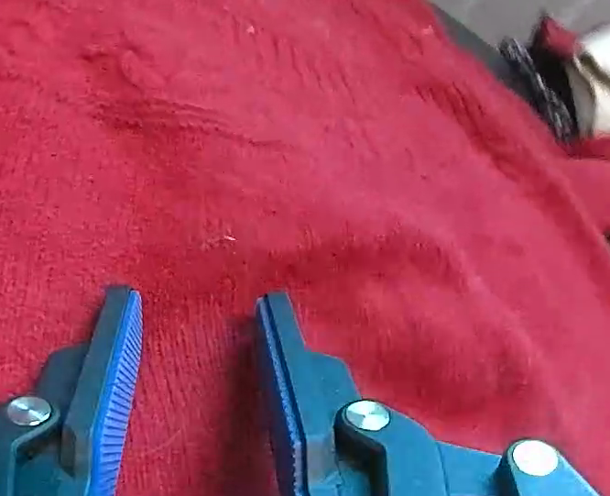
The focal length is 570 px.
What depth would a depth sensor at the camera report for the red knit sweater at (45, 104)?
Answer: 128 mm.
Camera distance of the spot at (139, 460)?
Answer: 103 mm.
Distance of the spot at (302, 234) from camera < 350 mm? Answer yes or no.
Answer: Yes.
I need to know: is the spot at (124, 348) over 150 mm from the camera? Answer yes or no.
Answer: No.
What's the distance to the spot at (108, 339) from the camera position?
Answer: 97 mm.
How far is the spot at (188, 117) from me, looking through this camera?
Answer: 148 mm.
Which of these two is further from the camera: the spot at (94, 32), the spot at (72, 355)?
Answer: The spot at (94, 32).
